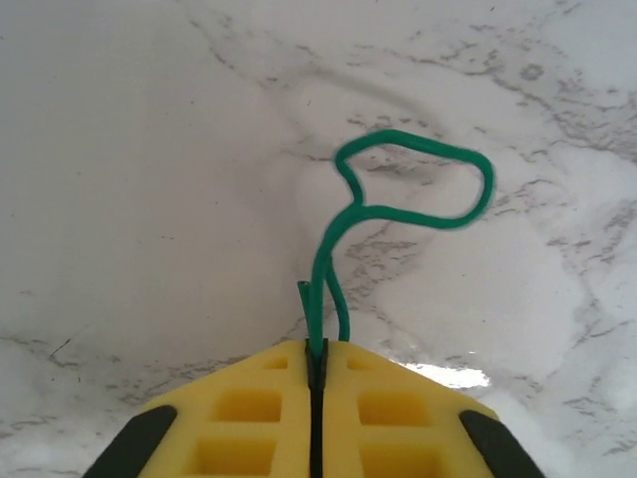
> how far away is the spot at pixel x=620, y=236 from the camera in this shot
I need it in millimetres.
112
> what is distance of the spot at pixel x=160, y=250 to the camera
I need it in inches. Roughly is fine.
4
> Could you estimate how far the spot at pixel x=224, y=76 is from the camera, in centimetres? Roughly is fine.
9
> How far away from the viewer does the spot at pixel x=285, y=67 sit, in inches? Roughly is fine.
4
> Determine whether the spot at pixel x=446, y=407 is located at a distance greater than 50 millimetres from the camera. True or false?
True.
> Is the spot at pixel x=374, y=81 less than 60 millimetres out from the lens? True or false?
False.
